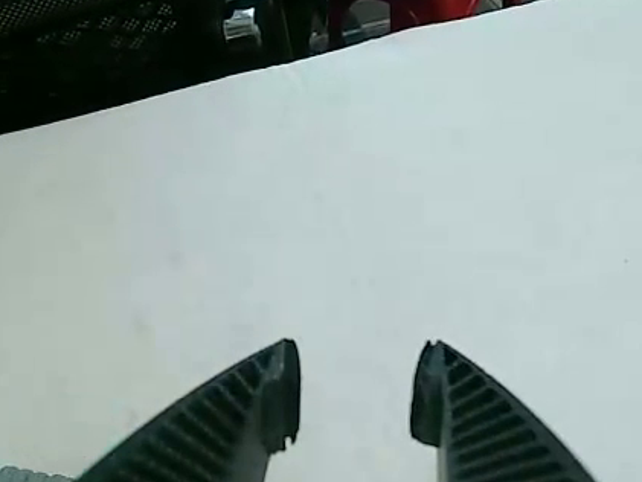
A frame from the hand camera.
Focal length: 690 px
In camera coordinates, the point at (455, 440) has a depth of 9.7 cm.
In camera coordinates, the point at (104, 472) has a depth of 9.4 cm.
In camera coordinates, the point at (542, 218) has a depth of 26.9 cm.
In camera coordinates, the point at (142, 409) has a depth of 23.3 cm.
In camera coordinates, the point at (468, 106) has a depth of 31.9 cm.
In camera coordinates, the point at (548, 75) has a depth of 33.0 cm.
